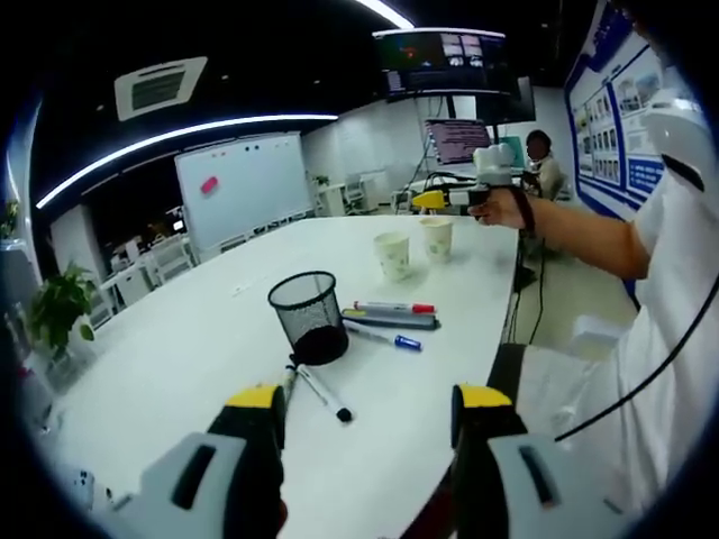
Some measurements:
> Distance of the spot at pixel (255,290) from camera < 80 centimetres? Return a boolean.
true
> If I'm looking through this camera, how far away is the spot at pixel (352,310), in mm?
374 millimetres
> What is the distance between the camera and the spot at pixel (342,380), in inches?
10.3 inches
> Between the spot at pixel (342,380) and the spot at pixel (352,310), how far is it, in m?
0.132 metres
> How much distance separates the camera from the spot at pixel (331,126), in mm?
5355 millimetres
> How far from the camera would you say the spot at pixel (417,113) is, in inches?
164.6 inches
